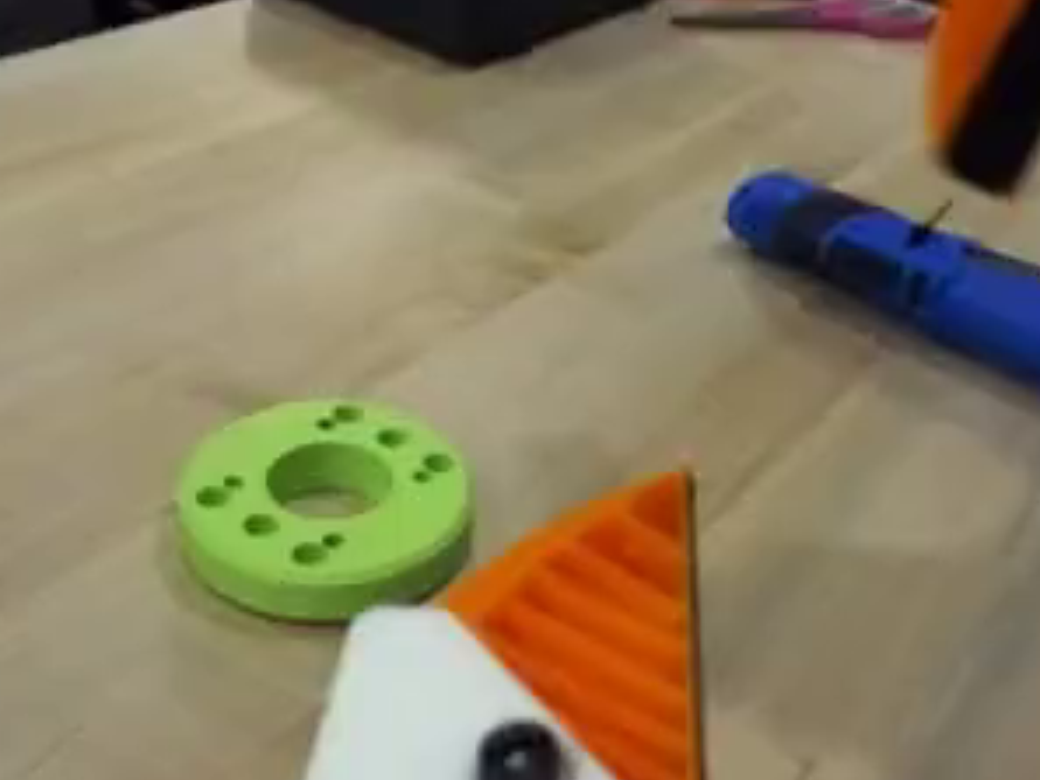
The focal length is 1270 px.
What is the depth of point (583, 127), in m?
0.685
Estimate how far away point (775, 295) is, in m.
0.576
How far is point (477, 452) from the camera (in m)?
0.451
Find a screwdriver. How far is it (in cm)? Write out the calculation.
Pixel: (957, 285)
Opposite edges: (942, 347), (982, 246)
Apparent span = √((982 - 942)² + (347 - 246)²) = 109 px
Physical span ≈ 4.6 cm
Distance = focal length · physical span / apparent span = 1270 · 4.6 / 109 = 53.6 cm
